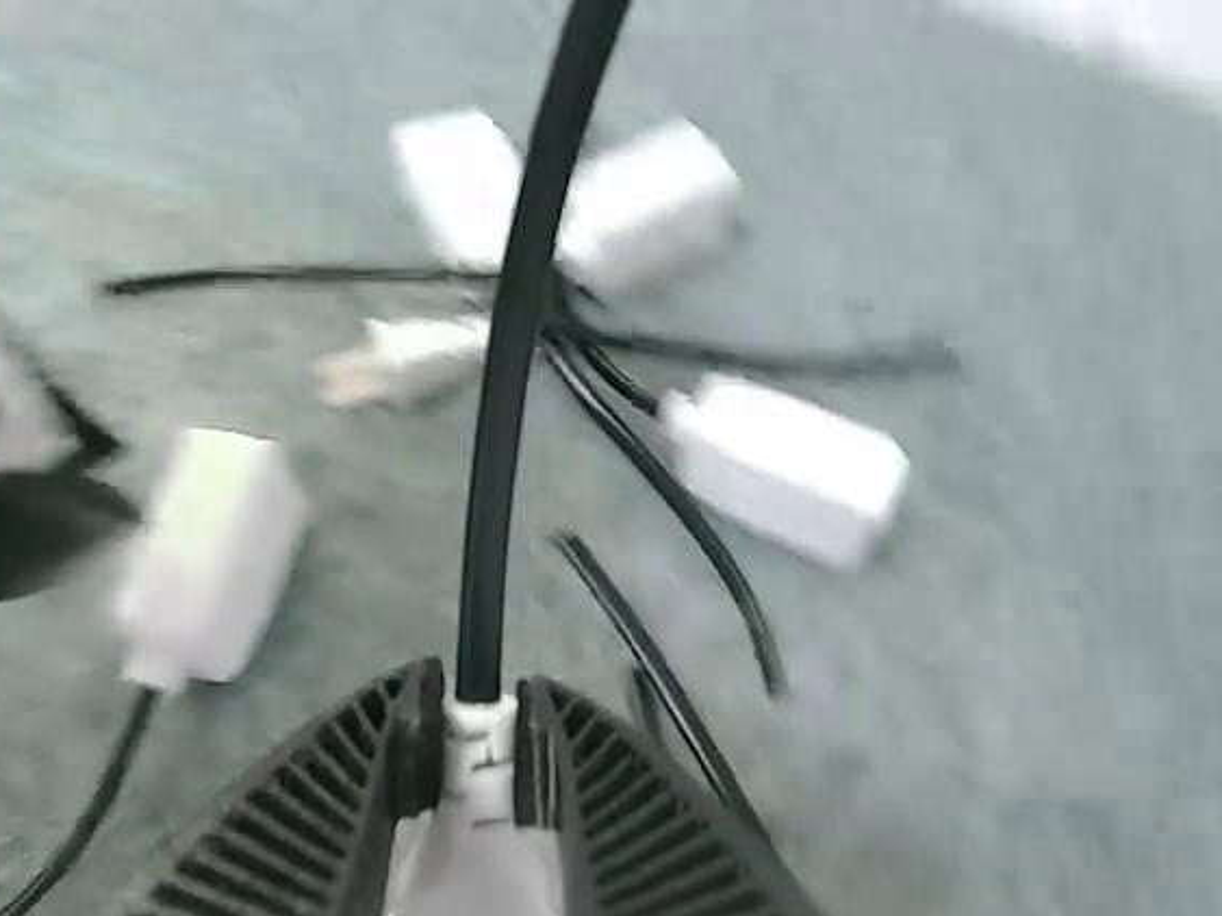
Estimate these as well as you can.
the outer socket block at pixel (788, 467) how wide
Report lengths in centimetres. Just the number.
3.7
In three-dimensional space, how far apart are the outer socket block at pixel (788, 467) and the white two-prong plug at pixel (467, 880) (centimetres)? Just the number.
14.5
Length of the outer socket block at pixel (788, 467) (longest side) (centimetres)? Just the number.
6.3
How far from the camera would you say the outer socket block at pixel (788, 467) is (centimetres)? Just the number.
24.0
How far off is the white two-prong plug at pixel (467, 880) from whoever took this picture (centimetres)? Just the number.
12.9
